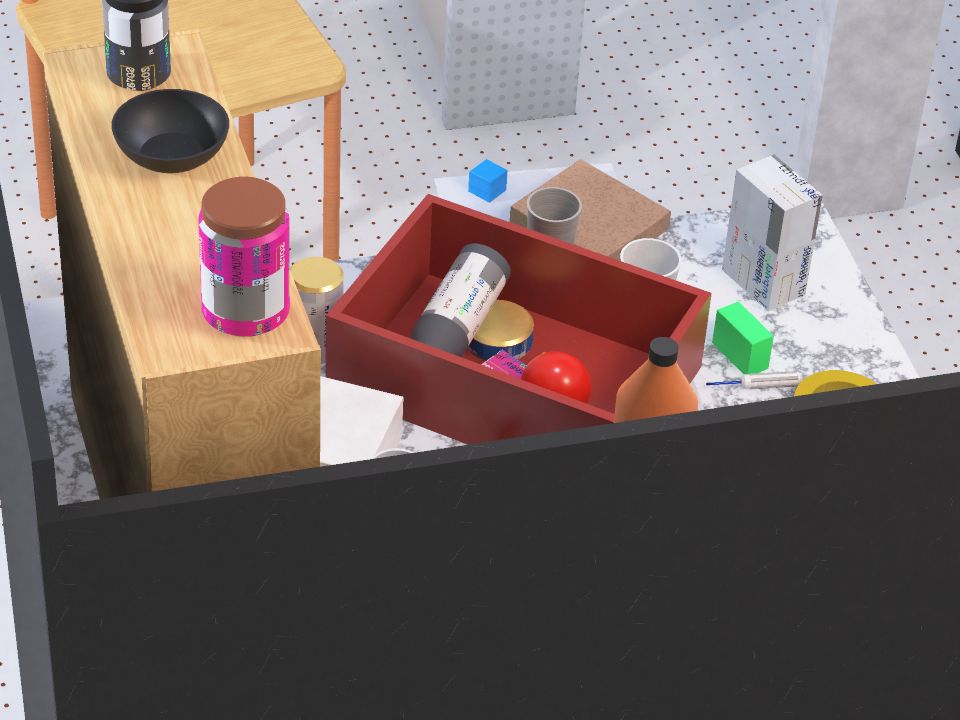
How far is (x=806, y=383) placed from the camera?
3099 mm

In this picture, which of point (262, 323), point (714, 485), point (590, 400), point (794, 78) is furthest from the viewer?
point (794, 78)

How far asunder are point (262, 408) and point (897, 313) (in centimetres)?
226.9

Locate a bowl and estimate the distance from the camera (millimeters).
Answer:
(170, 129), 2622 millimeters

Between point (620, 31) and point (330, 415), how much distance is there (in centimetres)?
227.8

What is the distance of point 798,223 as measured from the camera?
3151 millimetres

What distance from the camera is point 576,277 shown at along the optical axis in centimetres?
313.4

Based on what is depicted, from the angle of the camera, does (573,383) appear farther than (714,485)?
Yes

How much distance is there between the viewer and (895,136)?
180.13 inches

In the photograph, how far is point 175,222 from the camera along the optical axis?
2523 millimetres

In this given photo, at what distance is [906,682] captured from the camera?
112.20 inches

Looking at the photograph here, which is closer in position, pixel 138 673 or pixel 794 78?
pixel 138 673

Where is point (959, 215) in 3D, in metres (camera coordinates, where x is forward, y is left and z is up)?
(4.699, -0.874, 0.263)

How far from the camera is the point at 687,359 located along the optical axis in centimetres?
306.7

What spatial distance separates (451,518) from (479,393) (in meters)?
0.50

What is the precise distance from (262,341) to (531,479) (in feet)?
0.96

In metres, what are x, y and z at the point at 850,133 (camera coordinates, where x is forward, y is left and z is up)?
(4.543, -0.653, 0.399)

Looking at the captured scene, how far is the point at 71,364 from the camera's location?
299.3 centimetres
